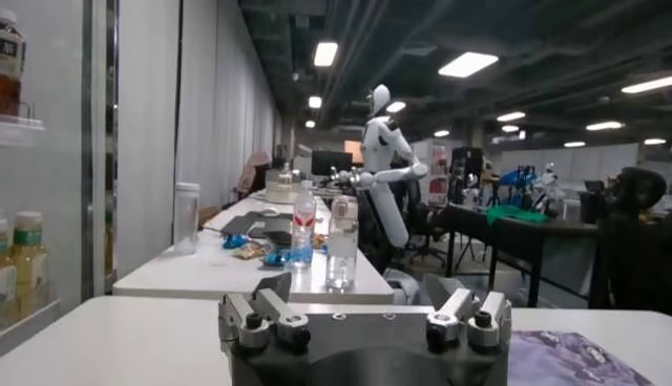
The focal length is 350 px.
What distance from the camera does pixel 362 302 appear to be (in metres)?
0.74

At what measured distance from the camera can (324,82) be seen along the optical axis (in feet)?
26.22

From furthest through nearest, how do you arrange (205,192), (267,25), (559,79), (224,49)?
(559,79)
(267,25)
(224,49)
(205,192)

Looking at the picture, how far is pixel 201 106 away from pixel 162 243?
157.1 cm

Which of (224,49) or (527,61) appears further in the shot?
(527,61)

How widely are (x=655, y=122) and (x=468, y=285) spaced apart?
22.084ft

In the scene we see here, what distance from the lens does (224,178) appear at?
480.6 centimetres

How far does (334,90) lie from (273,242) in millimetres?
7488

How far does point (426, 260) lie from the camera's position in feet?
13.22

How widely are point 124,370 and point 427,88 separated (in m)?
8.44

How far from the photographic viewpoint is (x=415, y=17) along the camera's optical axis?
5354 millimetres

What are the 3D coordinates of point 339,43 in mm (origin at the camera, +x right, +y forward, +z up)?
(59, 6367, 2857)

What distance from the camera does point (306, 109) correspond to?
27.237 ft

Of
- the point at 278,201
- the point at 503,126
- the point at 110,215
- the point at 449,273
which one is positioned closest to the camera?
the point at 110,215

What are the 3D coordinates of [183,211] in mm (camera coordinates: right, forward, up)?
(-420, 945, -35)

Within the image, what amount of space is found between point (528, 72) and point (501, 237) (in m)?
6.50

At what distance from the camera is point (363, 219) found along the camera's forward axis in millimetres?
3013

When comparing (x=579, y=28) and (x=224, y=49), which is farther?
(x=579, y=28)

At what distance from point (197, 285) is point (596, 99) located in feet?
29.96

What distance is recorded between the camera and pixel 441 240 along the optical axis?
4555mm

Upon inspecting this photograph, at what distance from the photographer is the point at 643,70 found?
255.46 inches

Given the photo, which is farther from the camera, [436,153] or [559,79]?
[559,79]

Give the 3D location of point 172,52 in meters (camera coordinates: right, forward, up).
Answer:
(-1.351, 2.834, 1.199)
